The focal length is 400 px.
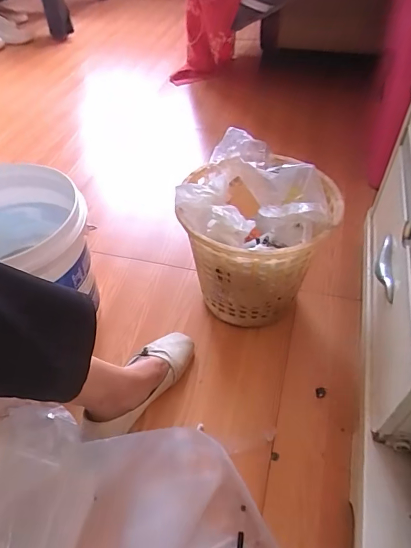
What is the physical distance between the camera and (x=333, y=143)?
1.313m

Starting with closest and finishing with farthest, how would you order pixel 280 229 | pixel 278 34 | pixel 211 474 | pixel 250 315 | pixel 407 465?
pixel 407 465 < pixel 211 474 < pixel 280 229 < pixel 250 315 < pixel 278 34

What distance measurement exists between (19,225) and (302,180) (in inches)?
21.19

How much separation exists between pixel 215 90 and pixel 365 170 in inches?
24.17

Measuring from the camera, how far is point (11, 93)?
1.569 m

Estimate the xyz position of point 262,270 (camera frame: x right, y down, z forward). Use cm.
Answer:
(8.5, -0.4, 61.6)

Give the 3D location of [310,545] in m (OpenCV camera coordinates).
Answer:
(0.145, 0.375, 0.551)

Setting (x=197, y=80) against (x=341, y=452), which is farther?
(x=197, y=80)

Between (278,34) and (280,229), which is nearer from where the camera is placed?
(280,229)

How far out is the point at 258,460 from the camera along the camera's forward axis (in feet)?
1.975

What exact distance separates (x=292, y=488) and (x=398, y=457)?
0.174 metres

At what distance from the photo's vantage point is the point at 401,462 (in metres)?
0.499

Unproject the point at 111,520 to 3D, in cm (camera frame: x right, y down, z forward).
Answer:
(-13.0, 34.4, 54.0)

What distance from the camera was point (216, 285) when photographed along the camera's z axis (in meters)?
0.694

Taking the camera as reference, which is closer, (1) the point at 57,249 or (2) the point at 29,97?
(1) the point at 57,249

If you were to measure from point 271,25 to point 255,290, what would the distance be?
1.113 metres

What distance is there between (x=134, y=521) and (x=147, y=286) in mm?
444

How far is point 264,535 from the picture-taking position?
1.716ft

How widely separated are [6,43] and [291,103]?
4.378ft

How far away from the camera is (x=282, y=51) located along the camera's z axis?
1.515 metres

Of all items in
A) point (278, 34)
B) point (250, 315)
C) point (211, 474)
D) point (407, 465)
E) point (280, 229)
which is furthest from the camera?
point (278, 34)

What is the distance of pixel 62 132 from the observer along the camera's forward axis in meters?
1.324

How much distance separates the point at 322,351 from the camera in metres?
0.720
